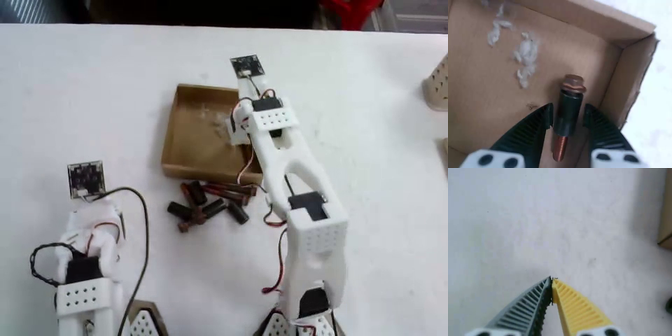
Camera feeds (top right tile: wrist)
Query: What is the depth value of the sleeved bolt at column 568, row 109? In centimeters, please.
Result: It's 11.3 centimeters away.
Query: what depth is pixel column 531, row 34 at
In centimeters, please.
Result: The depth is 12.2 centimeters.
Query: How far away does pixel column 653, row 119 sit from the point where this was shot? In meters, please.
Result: It's roughly 0.134 meters from the lens.
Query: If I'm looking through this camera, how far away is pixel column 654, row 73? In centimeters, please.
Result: The camera is 13.1 centimeters from pixel column 654, row 73.
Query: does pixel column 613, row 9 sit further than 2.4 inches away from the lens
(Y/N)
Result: Y
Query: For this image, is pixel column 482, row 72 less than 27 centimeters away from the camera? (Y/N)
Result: Y
